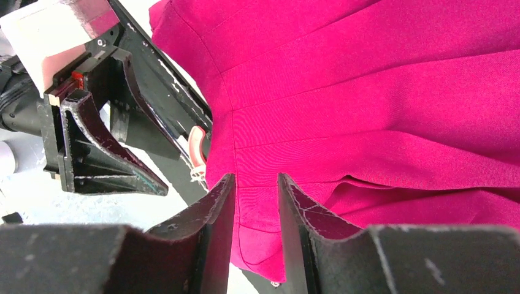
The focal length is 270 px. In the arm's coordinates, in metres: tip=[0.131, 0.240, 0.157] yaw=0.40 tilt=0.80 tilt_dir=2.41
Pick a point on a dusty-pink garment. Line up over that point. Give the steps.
Dusty-pink garment: pixel (360, 89)
Where the gripper would land: (303, 146)
Error right in the image: about 0.046 m
Error up in the image: about 0.052 m
Image right, in the arm's axes = (cos(yaw), sin(yaw)) = (cos(0.40), sin(0.40)) = (0.921, 0.389)
Image up, in the arm's axes = (-sin(yaw), cos(yaw)) = (-0.389, 0.921)
Move = error right * image right + error up * image up = 0.046 * (0.921, 0.389) + 0.052 * (-0.389, 0.921) = (0.022, 0.066) m
New position = tip + move = (0.131, 0.240) + (0.022, 0.066) = (0.153, 0.306) m
Length of the move = sqrt(0.022^2 + 0.066^2) = 0.070 m
Lined up to begin with (within 0.02 m)? 0.070 >= 0.02, so no
